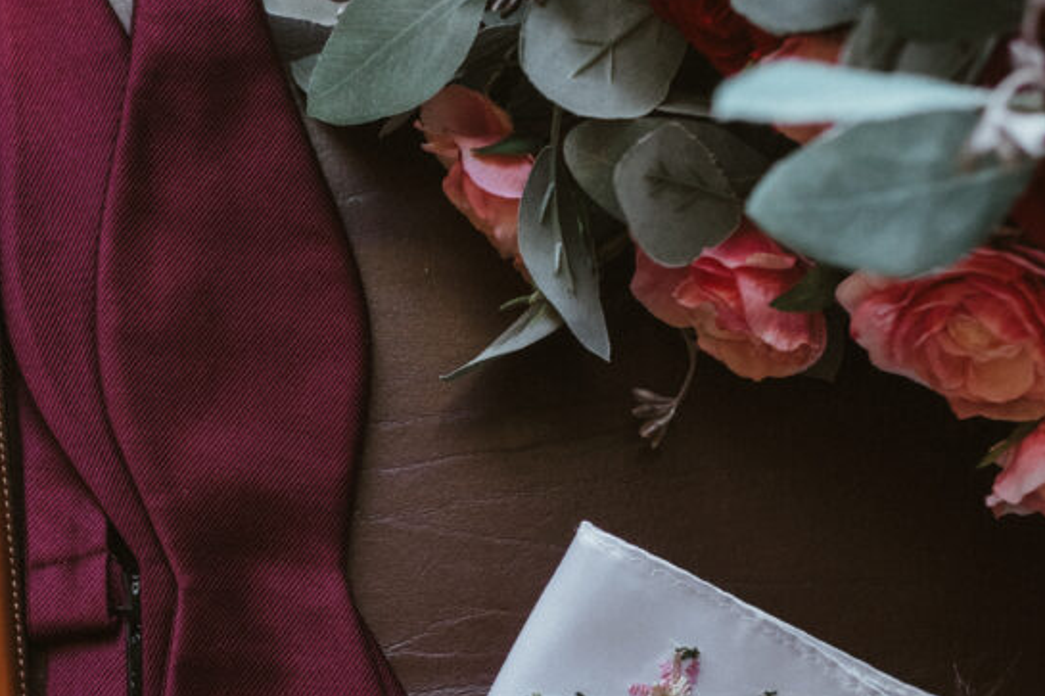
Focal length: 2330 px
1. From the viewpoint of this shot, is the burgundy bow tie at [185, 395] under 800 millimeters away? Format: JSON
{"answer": true}
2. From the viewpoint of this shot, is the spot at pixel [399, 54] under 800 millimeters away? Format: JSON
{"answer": true}
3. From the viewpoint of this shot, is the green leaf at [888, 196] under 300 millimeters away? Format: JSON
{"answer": false}
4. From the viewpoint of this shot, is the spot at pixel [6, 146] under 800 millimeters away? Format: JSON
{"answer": true}
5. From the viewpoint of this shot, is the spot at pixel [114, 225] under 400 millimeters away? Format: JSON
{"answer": false}
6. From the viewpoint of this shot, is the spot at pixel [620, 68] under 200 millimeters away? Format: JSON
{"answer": false}
